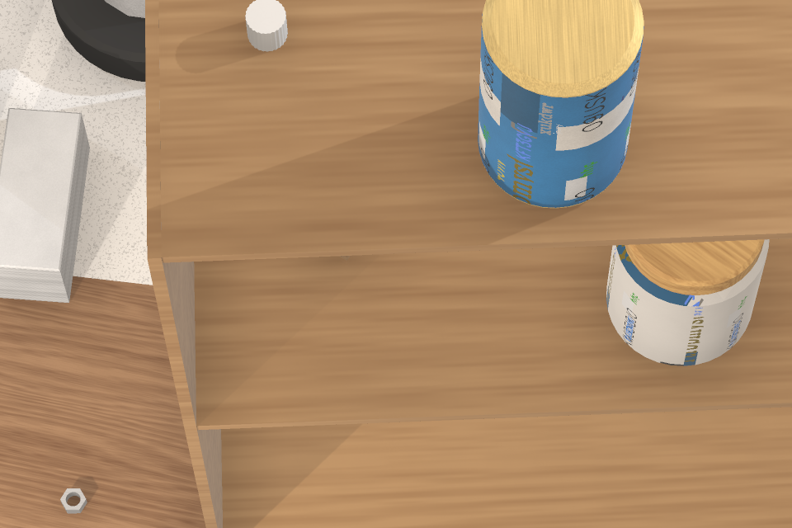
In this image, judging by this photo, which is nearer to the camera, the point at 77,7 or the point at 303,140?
the point at 303,140

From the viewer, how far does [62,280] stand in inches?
71.45

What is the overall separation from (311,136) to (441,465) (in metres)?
0.45

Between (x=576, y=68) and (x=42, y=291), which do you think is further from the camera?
(x=42, y=291)

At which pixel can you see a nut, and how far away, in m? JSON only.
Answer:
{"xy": [69, 494], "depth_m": 1.799}

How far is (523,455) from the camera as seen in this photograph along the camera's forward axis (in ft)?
5.92

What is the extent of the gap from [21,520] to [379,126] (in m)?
0.50

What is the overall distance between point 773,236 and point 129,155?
0.60 meters

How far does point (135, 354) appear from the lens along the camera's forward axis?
1836 mm

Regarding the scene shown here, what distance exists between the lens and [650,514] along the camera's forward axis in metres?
1.79

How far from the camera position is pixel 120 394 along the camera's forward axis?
1826 mm

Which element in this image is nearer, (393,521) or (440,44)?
(440,44)

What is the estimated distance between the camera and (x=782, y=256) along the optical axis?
5.277ft

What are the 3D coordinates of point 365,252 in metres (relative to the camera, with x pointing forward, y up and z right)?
(1.374, 0.005, -0.014)

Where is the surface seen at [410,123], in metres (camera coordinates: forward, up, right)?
(1.395, 0.062, 0.006)

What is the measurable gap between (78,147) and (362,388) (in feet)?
1.09

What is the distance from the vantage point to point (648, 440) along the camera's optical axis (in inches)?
71.08

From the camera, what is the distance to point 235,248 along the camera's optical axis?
1373mm

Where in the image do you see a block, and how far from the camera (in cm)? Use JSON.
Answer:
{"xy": [40, 203], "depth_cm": 181.7}
